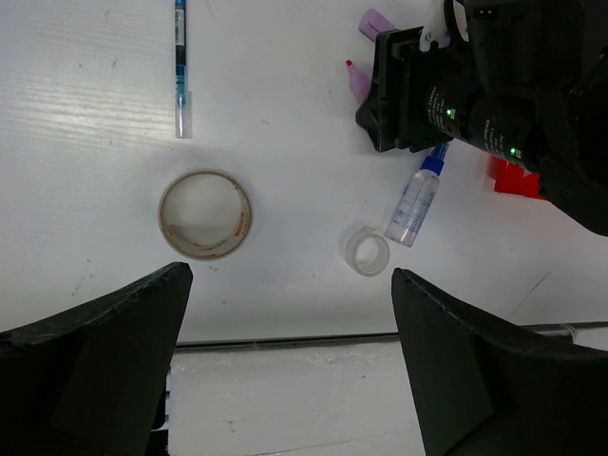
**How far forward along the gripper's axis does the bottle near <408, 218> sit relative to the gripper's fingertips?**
About 0.207 metres.

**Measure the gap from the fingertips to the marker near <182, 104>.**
About 0.267 metres.

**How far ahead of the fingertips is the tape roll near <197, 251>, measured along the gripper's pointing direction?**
About 0.129 metres.

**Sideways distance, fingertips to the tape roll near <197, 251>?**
Left: 0.097 metres.

